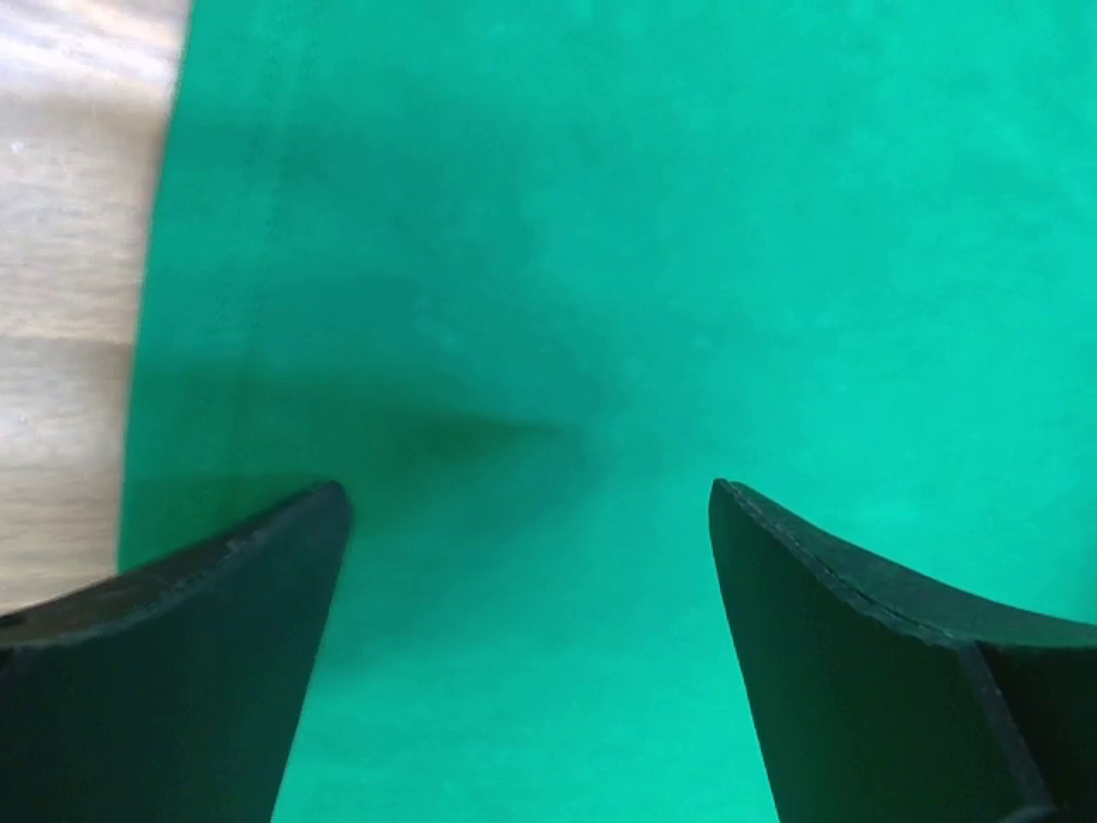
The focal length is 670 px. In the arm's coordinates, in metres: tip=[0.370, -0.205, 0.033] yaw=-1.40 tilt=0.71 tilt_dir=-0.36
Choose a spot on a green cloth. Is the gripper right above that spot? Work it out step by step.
Green cloth: pixel (523, 270)
Spot straight below the gripper: (500, 468)
Offset right in the image ≈ 0.007 m
Offset up in the image ≈ 0.047 m
Image right, in the arm's axes = (cos(yaw), sin(yaw)) = (cos(-1.40), sin(-1.40)) = (0.170, -0.985)
Image up, in the arm's axes = (-sin(yaw), cos(yaw)) = (0.985, 0.170)
Move = offset right × image right + offset up × image up = 0.007 × (0.170, -0.985) + 0.047 × (0.985, 0.170) = (0.047, 0.001) m
Goal = tip + move = (0.370, -0.205) + (0.047, 0.001) = (0.417, -0.204) m
Distance to move = √(0.047² + 0.001²) = 0.047 m
Lined up (within 0.02 m)? 0.047 ≥ 0.02, so no
